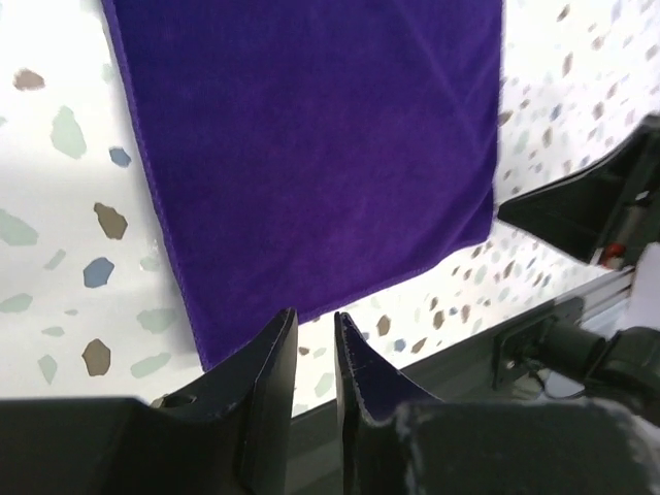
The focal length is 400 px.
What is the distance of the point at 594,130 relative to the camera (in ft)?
1.516

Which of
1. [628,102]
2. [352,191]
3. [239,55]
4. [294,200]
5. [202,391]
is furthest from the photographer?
[628,102]

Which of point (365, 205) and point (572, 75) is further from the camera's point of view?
point (572, 75)

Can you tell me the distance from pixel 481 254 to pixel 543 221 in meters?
0.085

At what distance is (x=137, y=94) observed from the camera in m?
0.181

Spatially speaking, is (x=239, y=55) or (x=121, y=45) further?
(x=239, y=55)

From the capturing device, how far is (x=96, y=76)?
173mm

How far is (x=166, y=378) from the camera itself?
22.8cm

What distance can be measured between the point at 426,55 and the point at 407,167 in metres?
0.078

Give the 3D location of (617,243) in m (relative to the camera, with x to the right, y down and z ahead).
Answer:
(0.193, -0.005, 0.274)

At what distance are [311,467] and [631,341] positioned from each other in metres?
0.350

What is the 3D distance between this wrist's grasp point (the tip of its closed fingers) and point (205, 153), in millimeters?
111

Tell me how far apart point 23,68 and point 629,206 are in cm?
33.9

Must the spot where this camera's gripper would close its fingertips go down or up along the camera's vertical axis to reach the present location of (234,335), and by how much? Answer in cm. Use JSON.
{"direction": "down", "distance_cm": 2.7}

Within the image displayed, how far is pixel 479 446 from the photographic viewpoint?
3.1cm

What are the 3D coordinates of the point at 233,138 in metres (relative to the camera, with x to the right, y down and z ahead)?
(-0.055, -0.060, 0.213)

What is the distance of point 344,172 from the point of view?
0.262 meters

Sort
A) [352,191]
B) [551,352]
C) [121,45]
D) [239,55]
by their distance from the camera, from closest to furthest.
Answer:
1. [121,45]
2. [239,55]
3. [352,191]
4. [551,352]

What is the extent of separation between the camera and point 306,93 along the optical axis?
232 mm

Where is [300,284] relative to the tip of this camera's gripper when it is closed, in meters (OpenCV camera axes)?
(-0.015, -0.003, 0.116)

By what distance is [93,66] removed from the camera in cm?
17.2

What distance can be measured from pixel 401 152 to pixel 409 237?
0.067 m

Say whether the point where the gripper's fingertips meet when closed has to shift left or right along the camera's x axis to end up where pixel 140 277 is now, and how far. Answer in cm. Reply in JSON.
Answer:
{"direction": "left", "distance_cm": 9.3}

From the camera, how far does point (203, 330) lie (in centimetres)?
23.0

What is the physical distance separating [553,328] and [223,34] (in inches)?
18.23

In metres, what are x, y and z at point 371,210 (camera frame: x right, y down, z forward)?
(0.025, -0.028, 0.285)

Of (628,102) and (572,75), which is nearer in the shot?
(572,75)
